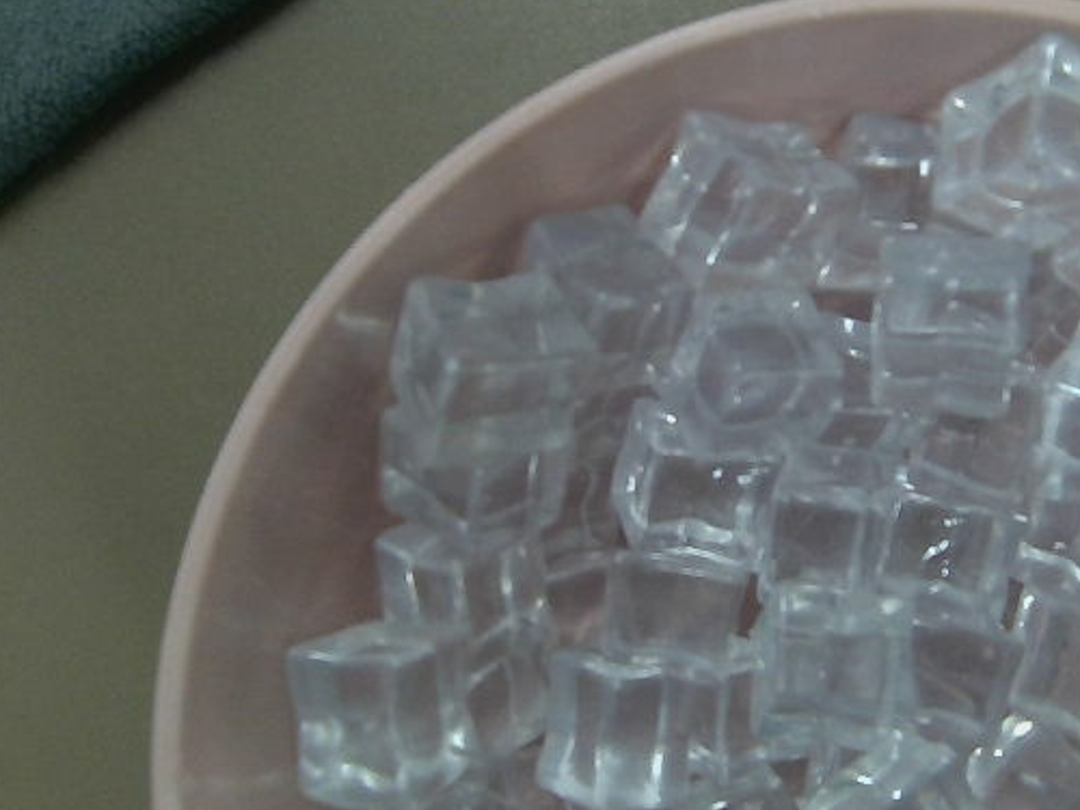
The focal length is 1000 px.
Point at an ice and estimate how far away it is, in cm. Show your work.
Location: (1046, 139)
Edge pixels: (1023, 240), (1067, 40)
Size in the image = sqrt((1067 - 1023)^2 + (240 - 40)^2) = 205 px
True size ≈ 2.9 cm
Depth = focal length * true size / size in the image = 1000 * 2.9 / 205 = 14.1 cm
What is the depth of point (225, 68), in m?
0.23
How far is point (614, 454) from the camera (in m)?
0.17
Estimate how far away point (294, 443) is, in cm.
13.7
